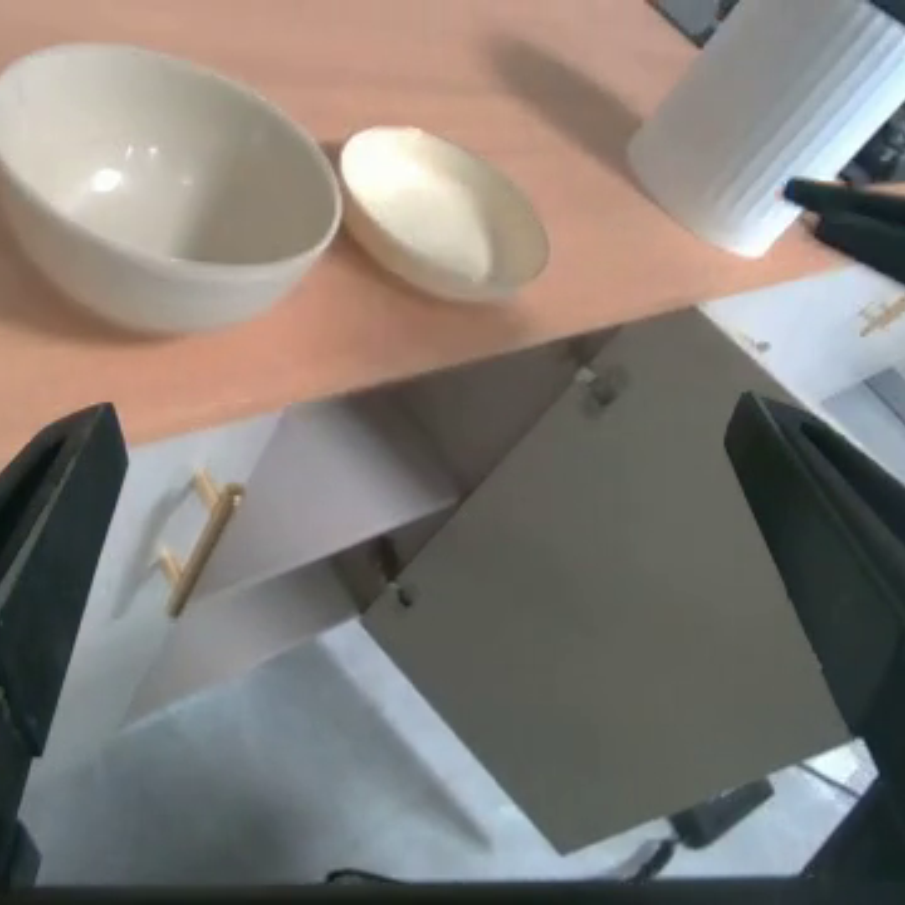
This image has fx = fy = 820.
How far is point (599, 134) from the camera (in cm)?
76.1
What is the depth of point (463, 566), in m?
0.926
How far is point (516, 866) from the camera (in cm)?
110.4
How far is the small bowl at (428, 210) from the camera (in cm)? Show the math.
Real size ≈ 13.7 cm
Endpoints: (340, 157), (536, 275)
Size in pixels = √((536 - 340)² + (275 - 157)²) = 229 px
Depth = focal length · real size / size in pixels = 820 · 13.7 / 229 = 49.1 cm
